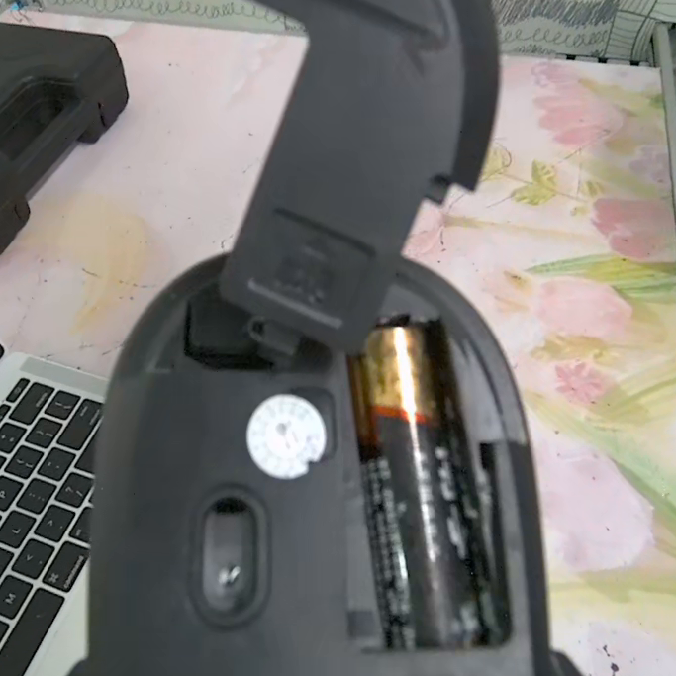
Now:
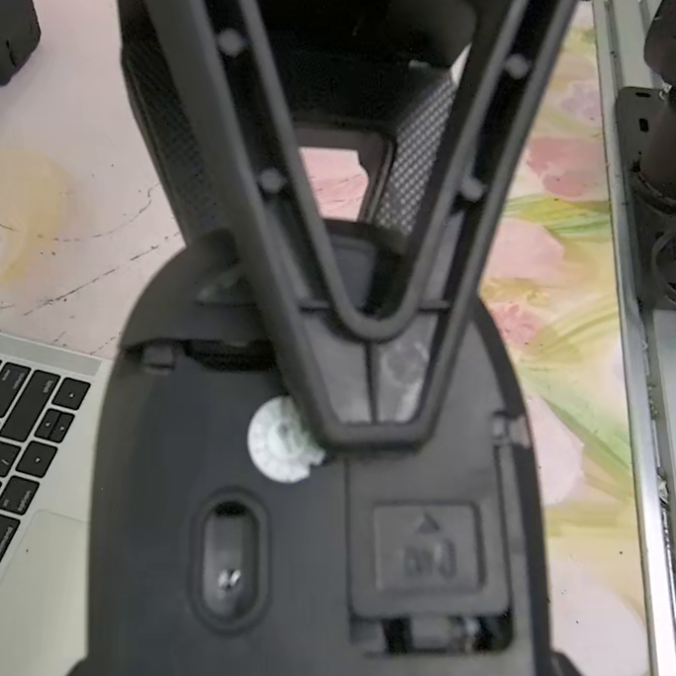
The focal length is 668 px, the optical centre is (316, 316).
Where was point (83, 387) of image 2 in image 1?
hidden
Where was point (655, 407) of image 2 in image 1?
out of view
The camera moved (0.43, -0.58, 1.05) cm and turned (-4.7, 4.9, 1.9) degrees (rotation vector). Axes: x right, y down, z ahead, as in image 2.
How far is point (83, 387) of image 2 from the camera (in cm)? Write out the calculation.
Same point in image 1: hidden, so can't triangulate
Estimated depth ~ 37.1 cm
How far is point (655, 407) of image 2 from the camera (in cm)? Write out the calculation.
Same point in image 1: out of view, so can't triangulate
Estimated depth ~ 37.7 cm
